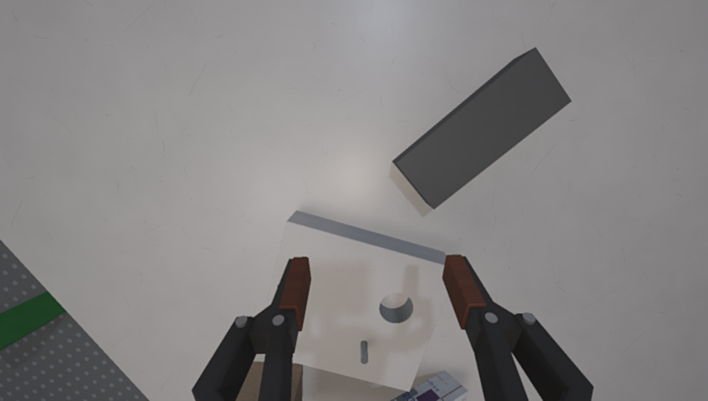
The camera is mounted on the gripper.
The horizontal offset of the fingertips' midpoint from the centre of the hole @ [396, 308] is 8cm.
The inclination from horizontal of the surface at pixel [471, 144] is 0°.
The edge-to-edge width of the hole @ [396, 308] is 3cm.
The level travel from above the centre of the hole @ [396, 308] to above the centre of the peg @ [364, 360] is 5cm.
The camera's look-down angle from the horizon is 78°.
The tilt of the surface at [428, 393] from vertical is 0°.
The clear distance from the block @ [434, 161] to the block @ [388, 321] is 4cm.
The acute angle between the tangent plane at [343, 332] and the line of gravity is 90°.
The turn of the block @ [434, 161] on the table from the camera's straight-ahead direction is 47°.
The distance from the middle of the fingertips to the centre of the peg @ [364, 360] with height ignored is 11cm.
